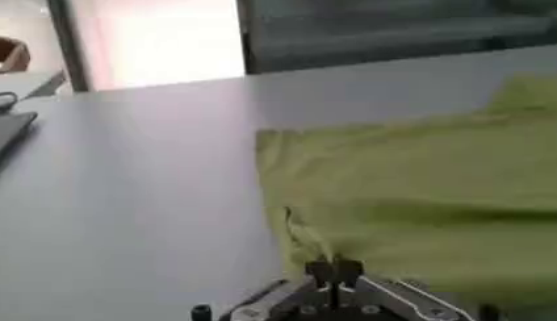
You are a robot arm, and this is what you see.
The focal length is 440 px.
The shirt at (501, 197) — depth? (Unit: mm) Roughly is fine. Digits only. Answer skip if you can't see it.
316
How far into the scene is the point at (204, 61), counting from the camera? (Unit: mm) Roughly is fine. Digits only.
1780
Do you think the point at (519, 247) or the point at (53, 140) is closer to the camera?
point at (519, 247)
